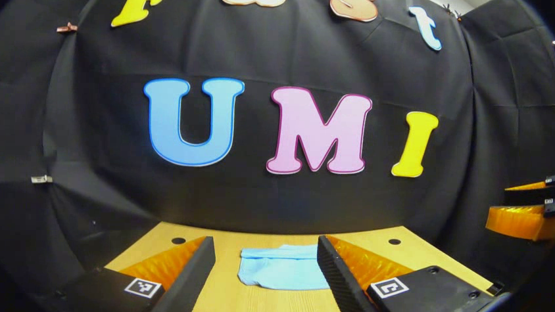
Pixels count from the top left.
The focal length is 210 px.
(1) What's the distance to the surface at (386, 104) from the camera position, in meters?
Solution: The z-distance from the camera to the surface at (386, 104) is 0.68 meters.
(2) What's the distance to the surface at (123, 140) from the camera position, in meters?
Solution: The z-distance from the camera to the surface at (123, 140) is 0.61 meters.
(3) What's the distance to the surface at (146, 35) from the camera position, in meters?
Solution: The z-distance from the camera to the surface at (146, 35) is 0.53 meters.
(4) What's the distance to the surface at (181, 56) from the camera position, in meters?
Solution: The z-distance from the camera to the surface at (181, 56) is 0.57 meters.
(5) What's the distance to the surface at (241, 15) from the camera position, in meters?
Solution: The z-distance from the camera to the surface at (241, 15) is 0.57 meters.
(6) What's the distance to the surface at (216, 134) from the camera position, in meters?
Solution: The z-distance from the camera to the surface at (216, 134) is 0.64 meters.
